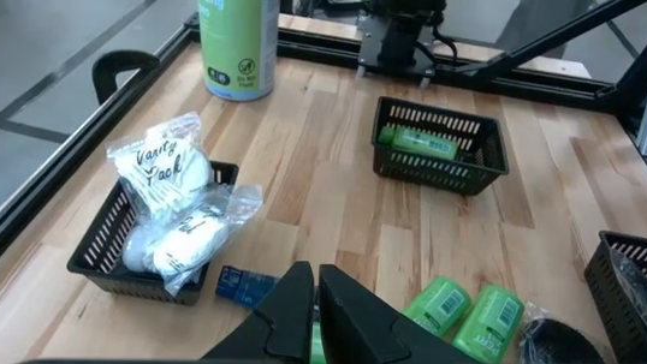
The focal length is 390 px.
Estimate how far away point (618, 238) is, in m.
0.377
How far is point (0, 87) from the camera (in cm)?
216.8
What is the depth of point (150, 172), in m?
0.369
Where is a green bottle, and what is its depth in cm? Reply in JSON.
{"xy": [484, 338], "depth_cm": 32.8}
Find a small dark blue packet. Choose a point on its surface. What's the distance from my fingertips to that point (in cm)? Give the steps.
Where the fingertips would meet: at (315, 287), depth ≈ 11.0 cm
Small dark blue packet: at (245, 286), depth ≈ 34.9 cm
Ahead = object depth − fingertip depth = 34.9 − 11.0 = 23.9 cm
Right of the fingertips ≈ -4.0 cm
Down from the fingertips ≈ 4.1 cm
Straight-line distance = √(ahead² + right² + down²) = √(23.9² + (-4.0)² + 4.1²) = 24.6 cm
